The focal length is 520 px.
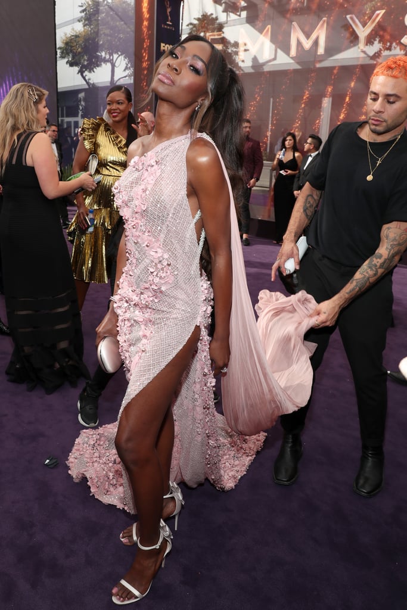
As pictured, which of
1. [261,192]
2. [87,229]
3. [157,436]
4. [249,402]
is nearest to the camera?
[157,436]

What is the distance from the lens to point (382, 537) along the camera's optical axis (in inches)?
87.4

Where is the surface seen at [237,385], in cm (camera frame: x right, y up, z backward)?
(14, -33, -212)

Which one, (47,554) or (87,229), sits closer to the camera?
(47,554)

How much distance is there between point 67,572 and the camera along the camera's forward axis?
195 centimetres

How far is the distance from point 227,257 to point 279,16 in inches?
383

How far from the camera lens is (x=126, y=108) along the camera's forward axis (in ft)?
11.4

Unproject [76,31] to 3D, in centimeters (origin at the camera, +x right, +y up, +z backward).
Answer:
(-299, 645, -1216)

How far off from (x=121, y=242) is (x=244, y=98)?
73cm

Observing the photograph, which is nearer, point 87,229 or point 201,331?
point 201,331

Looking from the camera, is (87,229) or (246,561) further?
(87,229)

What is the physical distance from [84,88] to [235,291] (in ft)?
39.9

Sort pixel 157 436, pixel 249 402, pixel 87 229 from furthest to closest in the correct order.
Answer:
pixel 87 229 > pixel 249 402 > pixel 157 436

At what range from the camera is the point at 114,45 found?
12211 mm

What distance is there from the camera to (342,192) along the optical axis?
2.26 m

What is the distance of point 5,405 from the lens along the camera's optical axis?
3170 millimetres

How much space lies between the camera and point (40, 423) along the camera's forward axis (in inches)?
117

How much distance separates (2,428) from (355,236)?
7.05 ft

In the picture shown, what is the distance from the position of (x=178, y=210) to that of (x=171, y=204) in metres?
0.03

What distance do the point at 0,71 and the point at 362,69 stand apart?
6.79m

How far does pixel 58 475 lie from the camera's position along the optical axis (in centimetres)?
253

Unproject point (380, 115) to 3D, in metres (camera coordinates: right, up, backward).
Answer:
(0.72, 0.77, -2.10)

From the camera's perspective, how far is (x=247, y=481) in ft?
8.39
